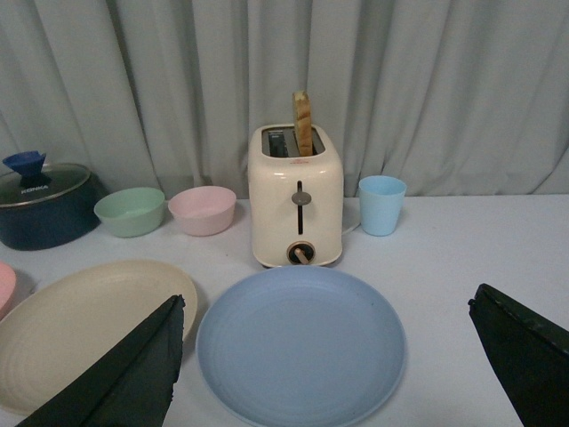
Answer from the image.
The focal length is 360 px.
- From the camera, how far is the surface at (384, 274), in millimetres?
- Roughly 508 millimetres from the viewpoint.
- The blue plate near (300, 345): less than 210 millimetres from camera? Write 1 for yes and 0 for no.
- 0
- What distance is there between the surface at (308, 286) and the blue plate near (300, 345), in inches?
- That's roughly 3.7 inches.
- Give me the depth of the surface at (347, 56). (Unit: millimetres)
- Somewhere near 538 millimetres.
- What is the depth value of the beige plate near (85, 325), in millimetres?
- It's about 428 millimetres away.
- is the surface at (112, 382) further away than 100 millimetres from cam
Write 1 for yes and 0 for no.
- 0
